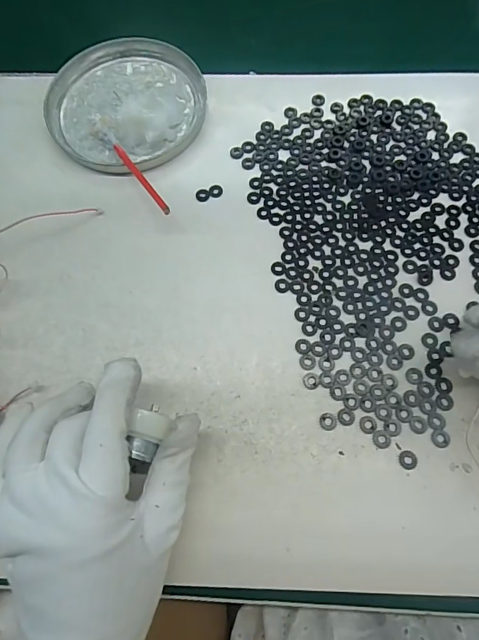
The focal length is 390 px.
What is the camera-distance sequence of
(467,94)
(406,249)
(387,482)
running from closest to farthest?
(387,482) < (406,249) < (467,94)

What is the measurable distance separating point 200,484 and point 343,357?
120 mm

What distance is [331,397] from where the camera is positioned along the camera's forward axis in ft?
0.820

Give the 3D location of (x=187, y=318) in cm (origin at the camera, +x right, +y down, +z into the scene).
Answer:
(-3.6, -0.1, 27.1)

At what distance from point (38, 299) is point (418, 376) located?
263 mm

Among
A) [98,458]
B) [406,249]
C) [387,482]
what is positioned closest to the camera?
[98,458]

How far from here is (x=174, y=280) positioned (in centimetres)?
28.0

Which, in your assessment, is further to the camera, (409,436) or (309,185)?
(309,185)

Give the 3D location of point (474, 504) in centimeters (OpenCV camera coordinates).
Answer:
(13.6, 10.7, 22.7)

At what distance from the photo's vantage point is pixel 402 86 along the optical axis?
1.079 feet

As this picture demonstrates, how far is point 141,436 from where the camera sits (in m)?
0.210

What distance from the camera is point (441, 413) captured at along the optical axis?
9.61 inches

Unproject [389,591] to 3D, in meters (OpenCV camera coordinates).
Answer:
(0.082, 0.149, 0.215)

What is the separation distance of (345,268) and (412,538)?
17.2 centimetres

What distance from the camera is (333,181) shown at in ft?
0.986

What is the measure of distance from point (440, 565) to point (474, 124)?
316 mm

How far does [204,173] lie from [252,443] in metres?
0.205

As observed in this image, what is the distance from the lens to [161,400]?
25.2 cm

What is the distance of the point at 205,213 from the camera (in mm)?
298

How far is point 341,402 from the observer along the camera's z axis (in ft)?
0.816

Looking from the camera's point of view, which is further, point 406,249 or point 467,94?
point 467,94

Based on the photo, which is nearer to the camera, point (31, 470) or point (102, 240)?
point (31, 470)

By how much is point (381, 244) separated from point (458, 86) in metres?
0.168
